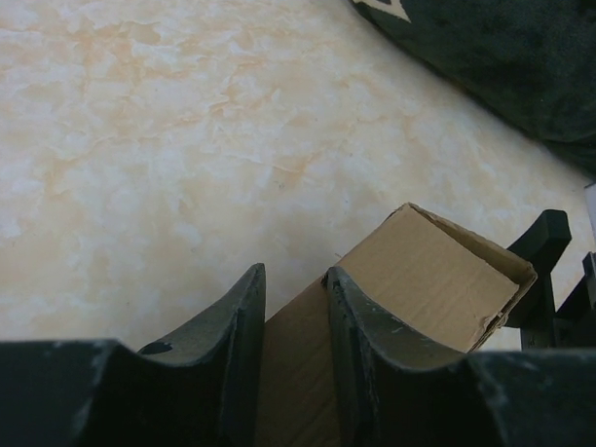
Between the point at (240, 301) and the point at (532, 140), what's closest to the camera?
Answer:
The point at (240, 301) is in front.
Between the point at (119, 318) and the point at (251, 77), what's closest to the camera?
Answer:
The point at (119, 318) is in front.
Between the point at (502, 273) and the point at (56, 29), what's closest to the camera?
Answer:
The point at (502, 273) is in front.
Compute the depth of the point at (263, 160) in camera coordinates.
Answer:
Its depth is about 0.360 m.
